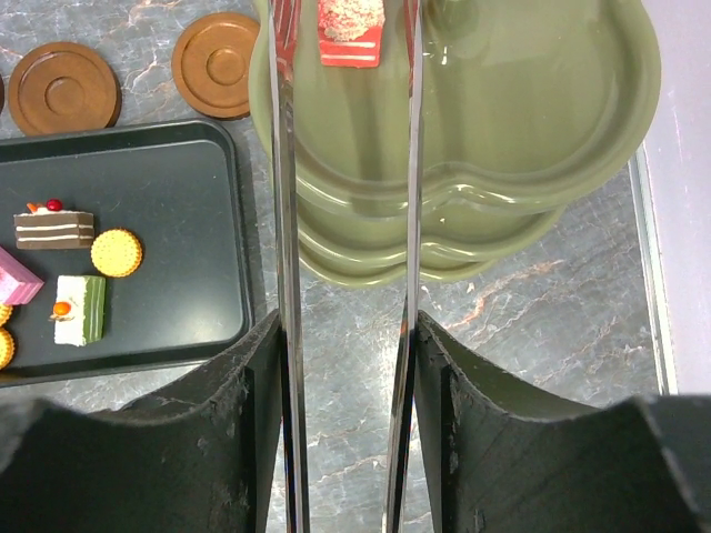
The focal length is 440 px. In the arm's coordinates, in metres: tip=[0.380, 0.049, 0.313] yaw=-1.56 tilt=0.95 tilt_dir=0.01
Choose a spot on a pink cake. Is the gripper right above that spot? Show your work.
Pink cake: pixel (20, 283)
Going straight down, the gripper lands at: (348, 304)
Gap right in the picture ≈ -0.313 m
Gap up in the picture ≈ 0.021 m
Picture right, in the arm's axes = (cos(yaw), sin(yaw)) = (cos(-1.56), sin(-1.56)) = (0.011, -1.000)
Picture up, in the arm's axes = (-sin(yaw), cos(yaw)) = (1.000, 0.011)
Move = gap right × picture right + gap up × picture up = -0.313 × (0.011, -1.000) + 0.021 × (1.000, 0.011) = (0.018, 0.313) m
Goal = tip + move = (0.380, 0.049) + (0.018, 0.313) = (0.398, 0.362) m
Length of the move = √(0.018² + 0.313²) = 0.314 m
Lined up (within 0.02 m)? 0.314 ≥ 0.02, so no
